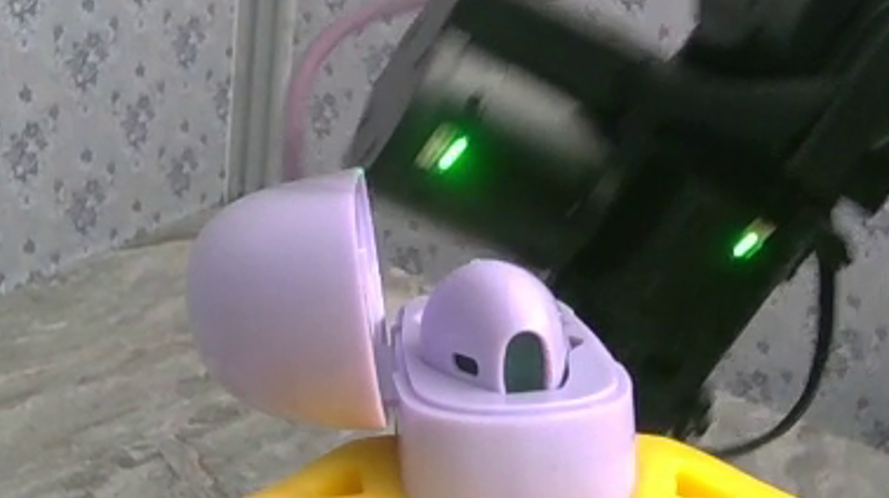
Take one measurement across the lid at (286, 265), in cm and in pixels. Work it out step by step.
Physical size ≈ 2.0 cm
Edge pixels: (286, 184), (286, 416)
Apparent size = 416 - 184 = 232 px
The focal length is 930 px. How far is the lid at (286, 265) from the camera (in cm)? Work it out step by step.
Distance from the camera = focal length · physical size / apparent size = 930 · 2.0 / 232 = 8.0 cm
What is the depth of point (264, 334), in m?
0.074
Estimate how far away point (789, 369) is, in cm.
78.0
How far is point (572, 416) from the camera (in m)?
0.071
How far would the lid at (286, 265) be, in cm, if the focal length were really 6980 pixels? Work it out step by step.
Distance from the camera = focal length · physical size / apparent size = 6980 · 2.0 / 232 = 60.2 cm
